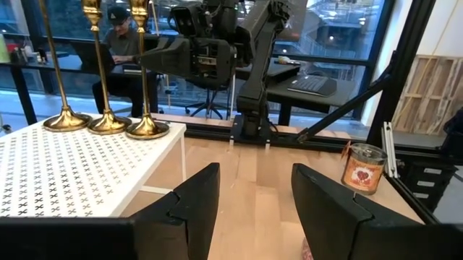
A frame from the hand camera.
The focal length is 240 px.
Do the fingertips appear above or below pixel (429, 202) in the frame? above
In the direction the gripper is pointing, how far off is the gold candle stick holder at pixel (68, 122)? 25.1 cm
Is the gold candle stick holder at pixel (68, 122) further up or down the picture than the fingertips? up
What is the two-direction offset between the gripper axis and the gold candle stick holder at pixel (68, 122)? 27.1 cm left; 5.4 cm down
